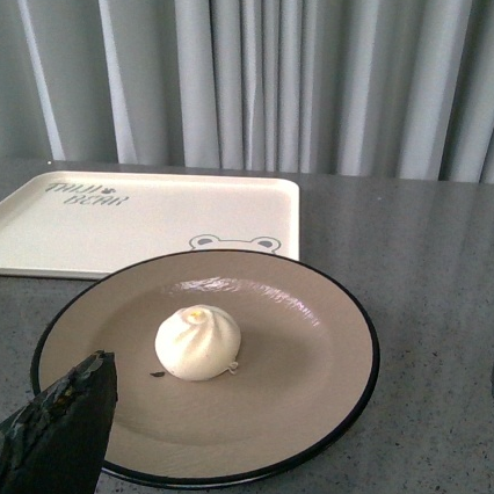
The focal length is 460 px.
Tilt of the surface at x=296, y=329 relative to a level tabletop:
26 deg
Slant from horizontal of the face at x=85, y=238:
0 deg
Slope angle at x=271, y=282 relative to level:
36 deg
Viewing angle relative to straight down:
61 deg
